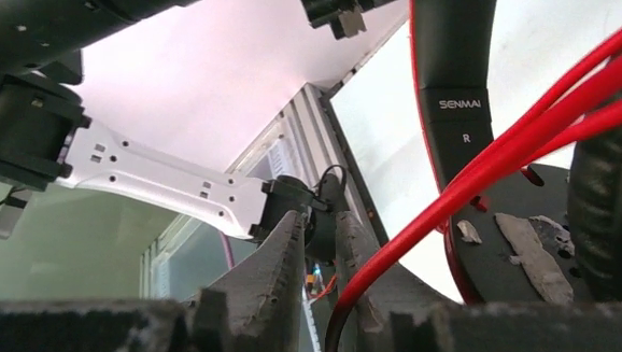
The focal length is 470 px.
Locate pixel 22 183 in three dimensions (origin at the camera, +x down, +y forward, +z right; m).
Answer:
(0.006, 0.393, -0.243)

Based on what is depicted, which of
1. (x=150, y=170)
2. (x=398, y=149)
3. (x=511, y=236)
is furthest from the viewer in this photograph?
(x=398, y=149)

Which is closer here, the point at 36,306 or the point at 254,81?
the point at 36,306

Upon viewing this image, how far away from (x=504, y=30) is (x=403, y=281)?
1.707 ft

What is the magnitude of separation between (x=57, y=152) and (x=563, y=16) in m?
0.52

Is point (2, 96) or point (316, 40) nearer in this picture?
point (2, 96)

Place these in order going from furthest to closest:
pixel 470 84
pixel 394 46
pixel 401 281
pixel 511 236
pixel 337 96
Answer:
pixel 337 96
pixel 394 46
pixel 470 84
pixel 511 236
pixel 401 281

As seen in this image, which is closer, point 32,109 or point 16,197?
point 32,109

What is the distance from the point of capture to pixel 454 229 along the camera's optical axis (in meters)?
0.13

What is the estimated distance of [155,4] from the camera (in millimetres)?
146

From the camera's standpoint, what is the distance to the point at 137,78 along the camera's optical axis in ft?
2.39

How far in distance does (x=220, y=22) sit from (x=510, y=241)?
643mm

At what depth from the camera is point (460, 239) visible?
127 mm

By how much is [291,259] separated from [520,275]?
0.07 m

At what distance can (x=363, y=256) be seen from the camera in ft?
0.34

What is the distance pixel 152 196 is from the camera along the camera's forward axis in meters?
0.45

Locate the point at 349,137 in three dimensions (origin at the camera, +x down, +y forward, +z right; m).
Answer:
(-0.056, 0.669, 0.055)

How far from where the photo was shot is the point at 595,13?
45.0 centimetres

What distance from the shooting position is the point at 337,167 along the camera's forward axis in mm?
654

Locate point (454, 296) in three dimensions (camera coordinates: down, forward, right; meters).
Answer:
(0.121, 0.465, 0.144)

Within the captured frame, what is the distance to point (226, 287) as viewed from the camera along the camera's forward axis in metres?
0.09

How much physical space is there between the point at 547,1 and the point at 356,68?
0.31 meters

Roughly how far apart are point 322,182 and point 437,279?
0.23m
